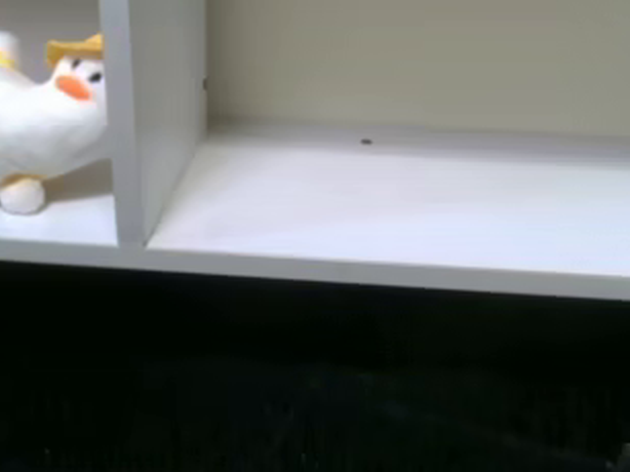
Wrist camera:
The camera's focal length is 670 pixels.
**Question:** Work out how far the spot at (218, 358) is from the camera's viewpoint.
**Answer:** Looks like 384 millimeters.

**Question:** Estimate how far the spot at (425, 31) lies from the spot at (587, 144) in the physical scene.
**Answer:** approx 137 millimeters

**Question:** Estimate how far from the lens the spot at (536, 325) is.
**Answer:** Estimated at 427 millimeters.

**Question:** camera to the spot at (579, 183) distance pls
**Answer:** It's about 410 millimeters away.

